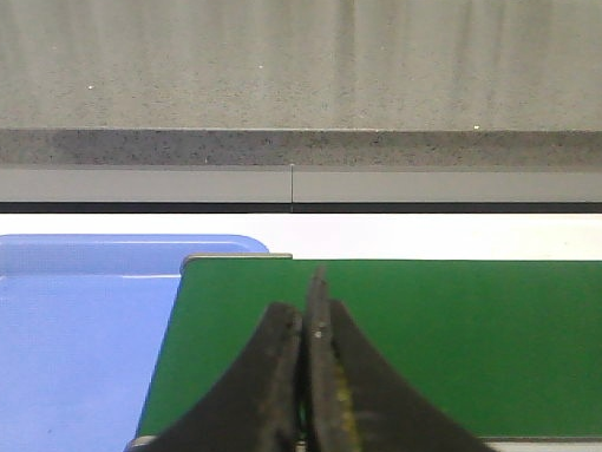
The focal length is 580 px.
- Is it point x=501, y=309 or point x=464, y=172 that's farther from the camera?
- point x=464, y=172
- What is the direct line distance between point x=128, y=426 and point x=492, y=165?
- around 16.1 inches
- How far away does point x=492, y=165 sit from the point where this was shot?
- around 22.8 inches
- Checking: how far is point x=236, y=165 from my camera right now?
- around 22.6 inches
- Between point x=384, y=348 and point x=236, y=165, how far is it?
- around 11.4 inches
